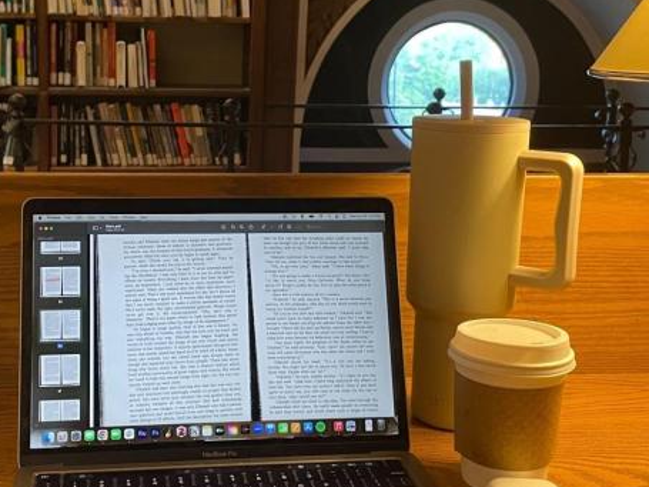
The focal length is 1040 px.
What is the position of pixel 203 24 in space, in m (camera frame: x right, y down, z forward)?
(-0.55, -0.99, 4.65)

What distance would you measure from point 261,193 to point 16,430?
0.40m

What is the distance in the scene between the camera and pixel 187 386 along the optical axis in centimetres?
104

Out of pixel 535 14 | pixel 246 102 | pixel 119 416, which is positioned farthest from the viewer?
pixel 535 14

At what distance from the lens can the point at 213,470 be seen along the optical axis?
1013 mm

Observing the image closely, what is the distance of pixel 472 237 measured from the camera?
45.0 inches

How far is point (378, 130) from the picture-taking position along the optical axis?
21.2 feet

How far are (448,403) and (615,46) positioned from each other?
44 centimetres

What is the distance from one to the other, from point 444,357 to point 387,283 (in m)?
0.13

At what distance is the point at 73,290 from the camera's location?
1.04m

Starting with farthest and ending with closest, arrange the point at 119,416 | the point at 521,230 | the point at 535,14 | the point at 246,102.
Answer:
the point at 535,14
the point at 246,102
the point at 521,230
the point at 119,416

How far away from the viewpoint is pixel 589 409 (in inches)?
51.4

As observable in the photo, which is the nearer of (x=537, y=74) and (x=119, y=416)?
(x=119, y=416)

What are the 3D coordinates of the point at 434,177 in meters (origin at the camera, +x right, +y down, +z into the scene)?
(0.12, -0.07, 1.15)

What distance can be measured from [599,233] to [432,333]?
0.35m

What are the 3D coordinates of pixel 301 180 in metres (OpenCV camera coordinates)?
(-0.03, -0.08, 1.27)

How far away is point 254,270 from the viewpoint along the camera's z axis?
1.09m

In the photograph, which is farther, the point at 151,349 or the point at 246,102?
the point at 246,102

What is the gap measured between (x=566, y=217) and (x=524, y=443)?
10.0 inches

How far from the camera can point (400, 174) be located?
1351mm

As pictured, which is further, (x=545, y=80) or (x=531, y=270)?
(x=545, y=80)

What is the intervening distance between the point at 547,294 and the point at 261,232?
48cm

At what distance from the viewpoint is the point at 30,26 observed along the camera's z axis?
14.0 feet
